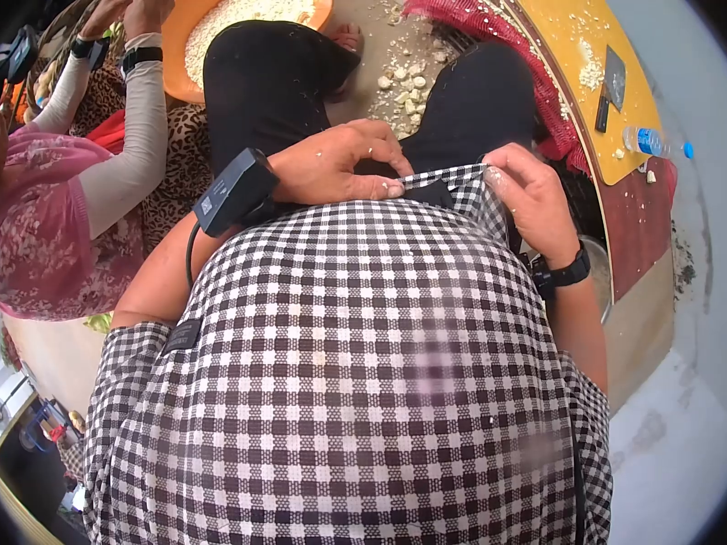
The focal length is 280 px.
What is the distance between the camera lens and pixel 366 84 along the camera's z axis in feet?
2.15

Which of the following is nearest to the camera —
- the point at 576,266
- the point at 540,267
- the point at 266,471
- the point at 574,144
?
the point at 266,471

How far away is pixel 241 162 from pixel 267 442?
168 mm

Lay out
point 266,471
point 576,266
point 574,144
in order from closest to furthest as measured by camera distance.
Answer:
point 266,471, point 576,266, point 574,144

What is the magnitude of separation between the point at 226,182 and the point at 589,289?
1.32 m

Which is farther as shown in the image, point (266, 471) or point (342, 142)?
point (342, 142)

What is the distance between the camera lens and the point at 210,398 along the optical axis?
0.374 ft

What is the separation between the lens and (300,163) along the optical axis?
212 millimetres

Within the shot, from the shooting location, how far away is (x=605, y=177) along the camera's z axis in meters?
0.46

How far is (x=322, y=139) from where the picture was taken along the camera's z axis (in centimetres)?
21.8

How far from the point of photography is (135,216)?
35.8 centimetres

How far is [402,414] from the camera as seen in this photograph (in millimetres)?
118

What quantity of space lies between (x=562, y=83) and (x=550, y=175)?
466 mm

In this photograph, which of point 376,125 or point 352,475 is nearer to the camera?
point 352,475

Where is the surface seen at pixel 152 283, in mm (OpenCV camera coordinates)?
(-202, 10, 210)

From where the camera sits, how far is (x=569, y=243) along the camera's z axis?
0.21m

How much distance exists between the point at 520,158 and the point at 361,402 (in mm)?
247

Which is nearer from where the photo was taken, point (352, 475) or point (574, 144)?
point (352, 475)

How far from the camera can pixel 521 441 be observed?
0.11m

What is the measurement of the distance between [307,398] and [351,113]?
2.525 feet

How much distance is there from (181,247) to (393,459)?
229mm

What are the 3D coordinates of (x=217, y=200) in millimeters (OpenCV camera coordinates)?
(-103, -51, 173)

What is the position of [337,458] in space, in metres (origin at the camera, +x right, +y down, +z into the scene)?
(-0.011, 0.080, 0.100)
